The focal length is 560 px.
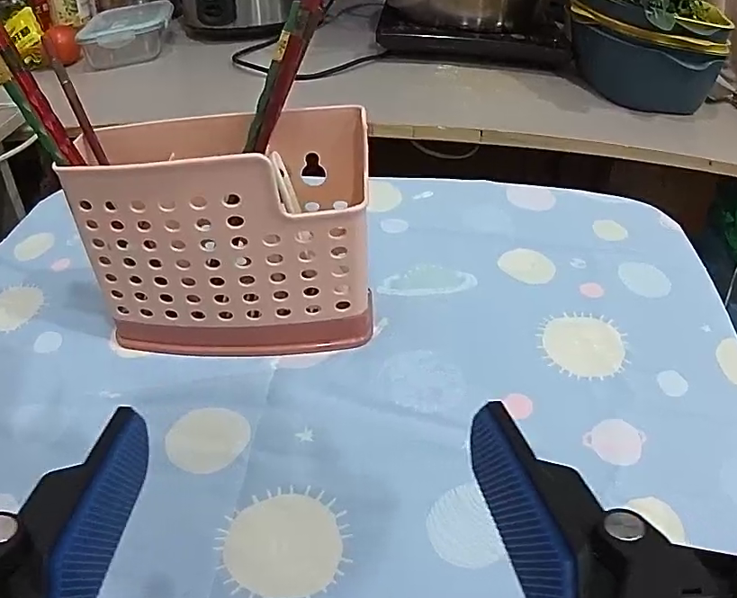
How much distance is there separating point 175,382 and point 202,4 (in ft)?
2.21

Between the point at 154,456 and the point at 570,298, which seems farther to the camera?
the point at 570,298

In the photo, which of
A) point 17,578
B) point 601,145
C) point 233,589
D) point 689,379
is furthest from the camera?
point 601,145

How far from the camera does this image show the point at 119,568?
0.822 feet

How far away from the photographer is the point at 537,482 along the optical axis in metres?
0.09

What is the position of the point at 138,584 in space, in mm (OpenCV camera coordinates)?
(-116, 151, 245)

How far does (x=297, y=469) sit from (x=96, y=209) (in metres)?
0.19

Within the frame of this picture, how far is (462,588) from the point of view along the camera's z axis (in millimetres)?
247

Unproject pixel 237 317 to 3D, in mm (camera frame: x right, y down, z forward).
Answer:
(-85, 13, 354)

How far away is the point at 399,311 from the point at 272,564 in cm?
20.1

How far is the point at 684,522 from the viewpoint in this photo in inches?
10.40

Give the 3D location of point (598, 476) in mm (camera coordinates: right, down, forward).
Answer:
(134, 102, 292)

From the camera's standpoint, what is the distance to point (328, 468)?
301mm

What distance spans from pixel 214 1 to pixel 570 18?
1.744ft

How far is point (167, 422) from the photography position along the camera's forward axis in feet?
1.07

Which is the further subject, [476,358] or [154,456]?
[476,358]

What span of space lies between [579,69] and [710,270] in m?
0.40

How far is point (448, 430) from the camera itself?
1.051ft

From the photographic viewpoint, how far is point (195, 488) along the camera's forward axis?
0.953ft

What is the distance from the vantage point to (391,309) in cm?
40.0

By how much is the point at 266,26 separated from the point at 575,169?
20.65 inches

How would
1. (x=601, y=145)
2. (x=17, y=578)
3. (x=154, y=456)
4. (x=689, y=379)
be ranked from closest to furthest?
(x=17, y=578), (x=154, y=456), (x=689, y=379), (x=601, y=145)

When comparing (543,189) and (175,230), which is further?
(543,189)
